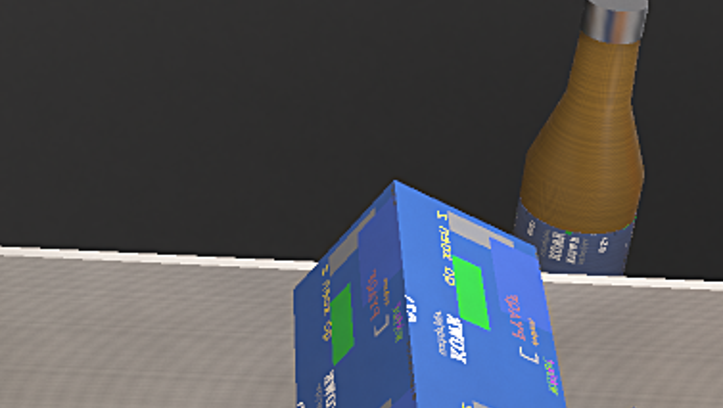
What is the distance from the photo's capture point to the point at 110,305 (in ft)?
2.48

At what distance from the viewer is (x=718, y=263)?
2.63 meters

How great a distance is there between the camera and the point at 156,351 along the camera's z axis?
2.533 ft

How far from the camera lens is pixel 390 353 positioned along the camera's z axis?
589mm
